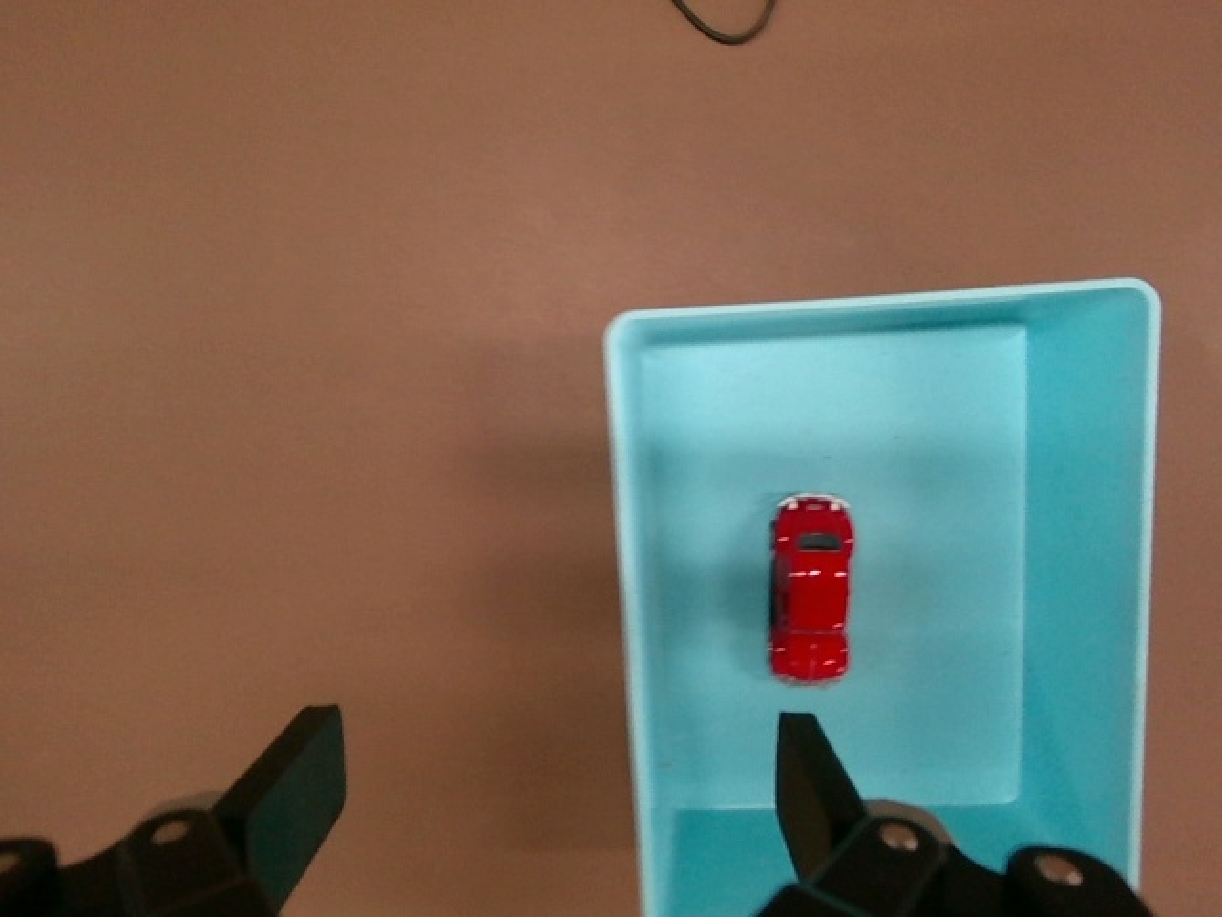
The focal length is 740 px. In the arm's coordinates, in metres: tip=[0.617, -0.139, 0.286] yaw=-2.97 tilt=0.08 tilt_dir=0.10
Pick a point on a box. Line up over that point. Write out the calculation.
Box: pixel (625, 574)
Spot straight below the gripper: (621, 545)
Gap right in the picture: about 0.002 m
Gap up in the picture: about -0.014 m
Picture right, in the arm's axes = (cos(yaw), sin(yaw)) = (cos(-2.97), sin(-2.97)) = (-0.985, -0.171)
Picture up, in the arm's axes = (-sin(yaw), cos(yaw)) = (0.171, -0.985)
Move = gap right * picture right + gap up * picture up = 0.002 * (-0.985, -0.171) + (-0.014) * (0.171, -0.985) = (-0.004, 0.013) m
Goal = tip + move = (0.617, -0.139) + (-0.004, 0.013) = (0.613, -0.126) m
Length of the move = sqrt((-0.004)^2 + 0.013^2) = 0.014 m
Already lined up (within 0.02 m)? 0.014 < 0.02, so yes
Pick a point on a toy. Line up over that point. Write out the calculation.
Toy: pixel (810, 587)
Spot straight below the gripper: (621, 545)
Gap right in the picture: about 0.099 m
Gap up in the picture: about -0.036 m
Picture right, in the arm's axes = (cos(yaw), sin(yaw)) = (cos(-2.97), sin(-2.97)) = (-0.985, -0.171)
Picture up, in the arm's axes = (-sin(yaw), cos(yaw)) = (0.171, -0.985)
Move = gap right * picture right + gap up * picture up = 0.099 * (-0.985, -0.171) + (-0.036) * (0.171, -0.985) = (-0.104, 0.019) m
Goal = tip + move = (0.617, -0.139) + (-0.104, 0.019) = (0.513, -0.120) m
Length of the move = sqrt((-0.104)^2 + 0.019^2) = 0.106 m
Already lined up (within 0.02 m)? 0.106 >= 0.02, so no
